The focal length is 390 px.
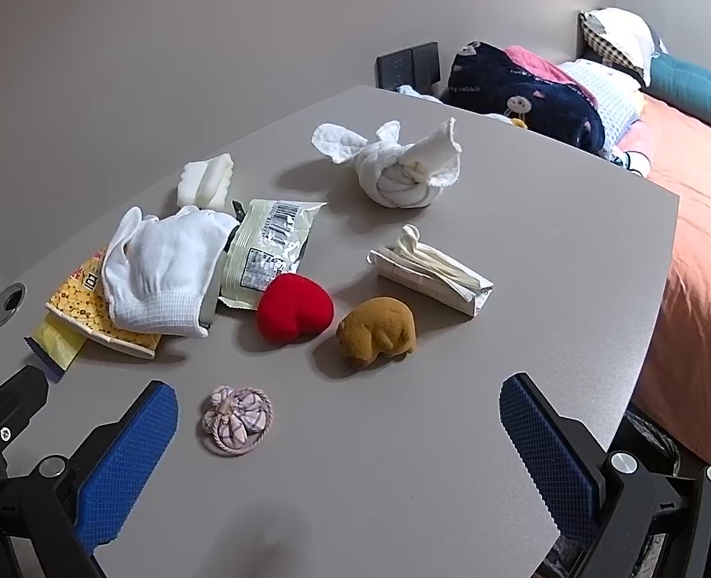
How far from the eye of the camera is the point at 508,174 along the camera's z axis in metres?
0.357

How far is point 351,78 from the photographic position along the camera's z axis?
1.803 ft

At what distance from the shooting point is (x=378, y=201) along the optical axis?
12.70 inches

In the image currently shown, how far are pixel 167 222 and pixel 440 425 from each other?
216 mm

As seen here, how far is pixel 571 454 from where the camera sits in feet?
0.236

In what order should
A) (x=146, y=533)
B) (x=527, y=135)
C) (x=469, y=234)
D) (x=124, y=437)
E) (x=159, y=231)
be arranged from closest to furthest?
(x=124, y=437) → (x=146, y=533) → (x=159, y=231) → (x=469, y=234) → (x=527, y=135)

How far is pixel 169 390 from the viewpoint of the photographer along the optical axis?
10.2 cm

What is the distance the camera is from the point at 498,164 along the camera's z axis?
372 mm

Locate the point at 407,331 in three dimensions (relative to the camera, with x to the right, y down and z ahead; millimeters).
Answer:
(28, 23, 211)

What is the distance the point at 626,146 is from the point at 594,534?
1.027m

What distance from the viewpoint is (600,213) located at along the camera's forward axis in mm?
307

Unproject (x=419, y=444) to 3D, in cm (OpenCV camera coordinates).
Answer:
(3.4, 8.2, 19.4)

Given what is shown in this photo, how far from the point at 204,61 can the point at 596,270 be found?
45.6 centimetres

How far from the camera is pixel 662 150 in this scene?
0.904 m

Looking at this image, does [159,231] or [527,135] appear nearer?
[159,231]

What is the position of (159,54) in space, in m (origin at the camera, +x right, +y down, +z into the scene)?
(-0.212, -0.255, 0.331)

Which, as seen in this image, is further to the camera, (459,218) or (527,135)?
(527,135)

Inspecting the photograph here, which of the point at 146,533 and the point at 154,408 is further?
the point at 146,533

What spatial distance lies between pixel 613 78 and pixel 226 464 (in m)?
1.668

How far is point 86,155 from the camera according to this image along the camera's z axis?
12.96 inches

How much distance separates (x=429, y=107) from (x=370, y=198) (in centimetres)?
24.7

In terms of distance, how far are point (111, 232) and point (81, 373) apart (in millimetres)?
181

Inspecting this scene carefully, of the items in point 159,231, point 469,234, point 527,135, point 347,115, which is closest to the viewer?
point 159,231
